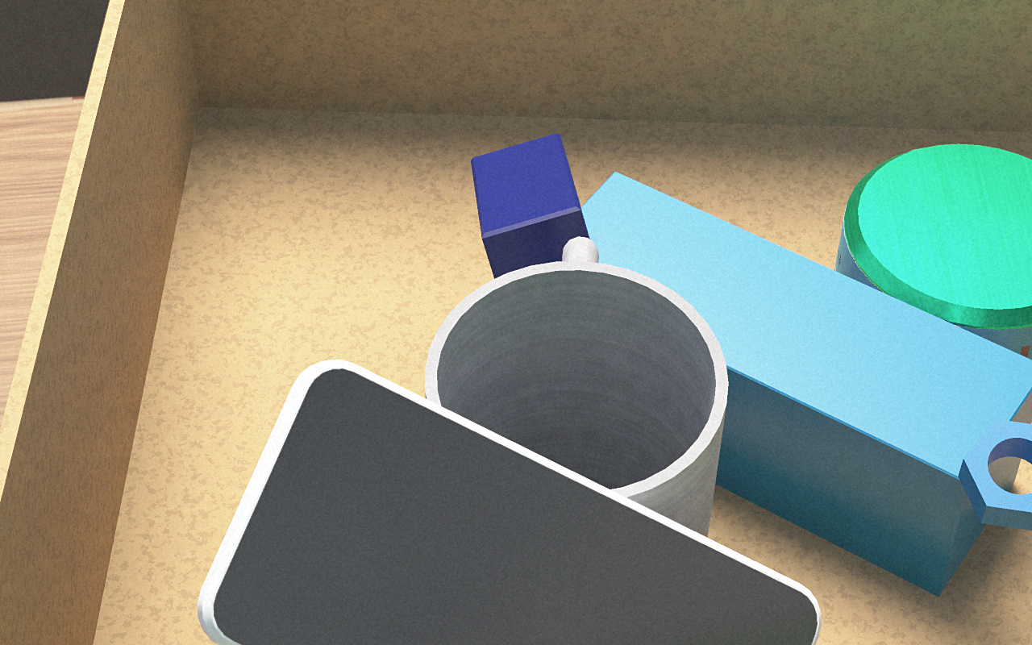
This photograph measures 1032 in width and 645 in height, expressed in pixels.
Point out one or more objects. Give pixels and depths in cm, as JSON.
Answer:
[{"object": "phone", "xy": [463, 542], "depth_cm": 47.9}]

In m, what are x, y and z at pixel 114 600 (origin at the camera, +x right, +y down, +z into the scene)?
(-0.117, 0.081, 0.625)

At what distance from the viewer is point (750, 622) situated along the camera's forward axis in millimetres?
503

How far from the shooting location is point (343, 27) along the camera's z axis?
74.9 cm

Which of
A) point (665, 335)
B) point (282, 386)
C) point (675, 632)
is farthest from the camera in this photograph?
point (282, 386)

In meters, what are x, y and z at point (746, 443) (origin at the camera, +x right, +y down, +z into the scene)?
(0.069, 0.036, 0.637)

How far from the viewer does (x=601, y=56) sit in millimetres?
754

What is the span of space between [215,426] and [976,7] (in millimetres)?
296

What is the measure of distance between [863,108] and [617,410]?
22.9cm

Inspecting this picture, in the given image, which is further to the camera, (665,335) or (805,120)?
(805,120)

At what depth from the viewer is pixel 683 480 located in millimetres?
510

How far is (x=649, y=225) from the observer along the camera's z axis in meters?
0.661

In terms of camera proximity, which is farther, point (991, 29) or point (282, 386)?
point (991, 29)

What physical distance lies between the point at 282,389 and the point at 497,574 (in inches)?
8.52

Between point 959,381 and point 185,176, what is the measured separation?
0.936 ft

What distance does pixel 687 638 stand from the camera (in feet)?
1.629

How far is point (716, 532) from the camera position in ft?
2.118

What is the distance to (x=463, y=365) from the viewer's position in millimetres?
551
